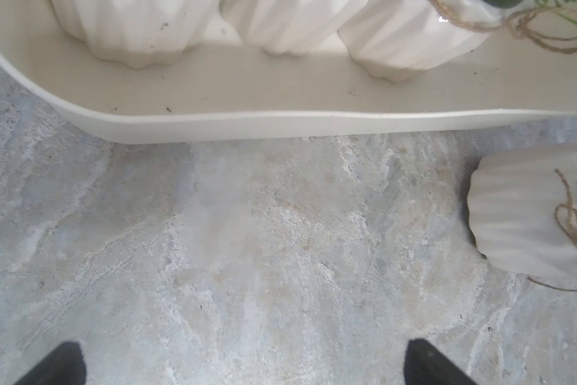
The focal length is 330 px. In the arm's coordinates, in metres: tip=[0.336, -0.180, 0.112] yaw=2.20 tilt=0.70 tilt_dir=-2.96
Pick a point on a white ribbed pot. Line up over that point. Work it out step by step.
White ribbed pot: pixel (137, 25)
Spot straight below the gripper: (185, 288)
Gap right in the image ~ -0.033 m
Gap up in the image ~ 0.111 m
Image right, in the arm's axes = (cos(yaw), sin(yaw)) = (cos(2.20), sin(2.20)) = (-0.589, 0.808)
Image up, in the arm's axes = (-sin(yaw), cos(yaw)) = (-0.808, -0.589)
Move = gap right * image right + gap up * image up = -0.033 * (-0.589, 0.808) + 0.111 * (-0.808, -0.589) = (-0.070, -0.092) m
Goal = tip + move = (0.336, -0.180) + (-0.070, -0.092) = (0.266, -0.272) m
Distance to move = sqrt((-0.070)**2 + (-0.092)**2) = 0.116 m
Lined up before moving (within 0.02 m)? 0.116 >= 0.02, so no
